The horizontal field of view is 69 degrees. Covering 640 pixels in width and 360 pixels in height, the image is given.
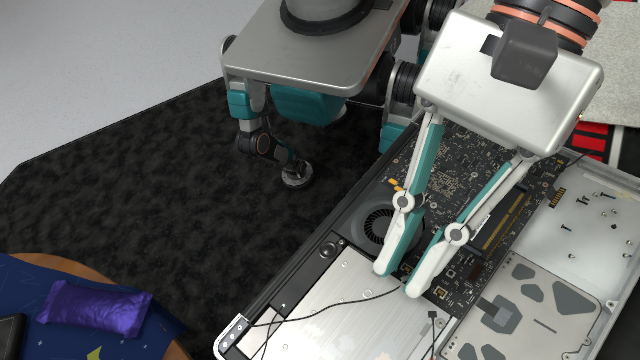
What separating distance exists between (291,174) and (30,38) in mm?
1642

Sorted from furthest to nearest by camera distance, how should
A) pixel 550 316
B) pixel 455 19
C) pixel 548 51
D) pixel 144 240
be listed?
pixel 144 240 > pixel 550 316 > pixel 455 19 > pixel 548 51

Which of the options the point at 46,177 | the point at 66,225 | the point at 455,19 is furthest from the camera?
the point at 46,177

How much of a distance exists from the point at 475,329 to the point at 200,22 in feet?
6.309

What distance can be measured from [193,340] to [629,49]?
110.1cm

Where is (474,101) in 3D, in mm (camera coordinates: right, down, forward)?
(97, -50, 293)

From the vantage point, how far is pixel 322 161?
1.433 meters

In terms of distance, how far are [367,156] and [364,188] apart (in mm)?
985

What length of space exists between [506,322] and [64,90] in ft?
6.596

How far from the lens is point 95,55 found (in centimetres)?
200.0

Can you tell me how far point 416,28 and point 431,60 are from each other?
779 mm

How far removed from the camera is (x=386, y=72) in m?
0.898

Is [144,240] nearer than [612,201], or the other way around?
[612,201]

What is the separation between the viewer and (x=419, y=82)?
12.24 inches

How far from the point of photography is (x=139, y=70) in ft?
6.167

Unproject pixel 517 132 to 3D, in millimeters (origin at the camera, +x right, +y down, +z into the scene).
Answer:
(120, -29, 281)

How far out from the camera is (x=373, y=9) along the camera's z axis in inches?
36.20

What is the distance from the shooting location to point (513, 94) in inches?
11.04

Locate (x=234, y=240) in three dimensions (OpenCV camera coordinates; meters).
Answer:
(-0.245, 0.174, 1.333)

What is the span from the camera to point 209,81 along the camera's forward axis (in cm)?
175.7

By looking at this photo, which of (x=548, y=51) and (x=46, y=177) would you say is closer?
(x=548, y=51)

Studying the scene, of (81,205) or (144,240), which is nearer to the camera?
(144,240)

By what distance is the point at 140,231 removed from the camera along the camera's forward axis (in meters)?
1.416
